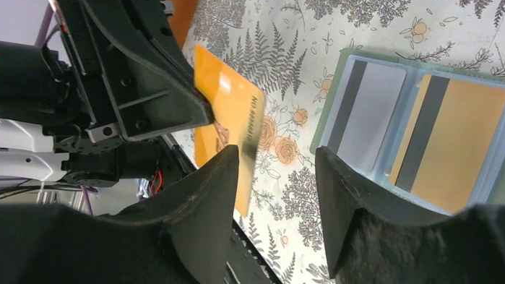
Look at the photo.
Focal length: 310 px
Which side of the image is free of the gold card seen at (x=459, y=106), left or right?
Left.
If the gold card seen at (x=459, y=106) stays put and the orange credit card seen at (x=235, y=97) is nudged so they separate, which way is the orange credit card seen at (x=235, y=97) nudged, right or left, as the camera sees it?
Left.
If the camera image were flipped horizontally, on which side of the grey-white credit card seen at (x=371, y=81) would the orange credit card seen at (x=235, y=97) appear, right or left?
Right.
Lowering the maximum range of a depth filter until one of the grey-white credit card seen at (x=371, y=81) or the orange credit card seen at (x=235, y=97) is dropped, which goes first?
The grey-white credit card.
